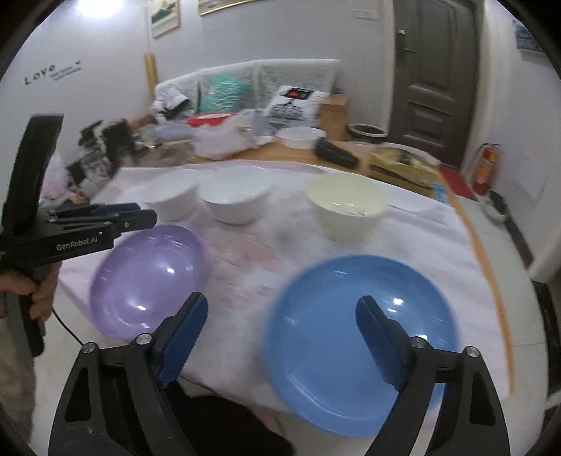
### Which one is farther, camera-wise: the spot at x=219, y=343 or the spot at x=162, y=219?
the spot at x=162, y=219

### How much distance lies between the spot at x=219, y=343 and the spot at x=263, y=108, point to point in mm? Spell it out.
one thousand seven hundred eighty-five millimetres

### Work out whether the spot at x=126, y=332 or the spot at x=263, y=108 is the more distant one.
the spot at x=263, y=108

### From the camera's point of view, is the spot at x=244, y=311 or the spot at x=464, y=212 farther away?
the spot at x=464, y=212

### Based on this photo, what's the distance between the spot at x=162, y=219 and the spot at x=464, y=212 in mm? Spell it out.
six hundred thirty-nine millimetres

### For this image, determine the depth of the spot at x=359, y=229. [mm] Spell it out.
two hundred seventy-five millimetres

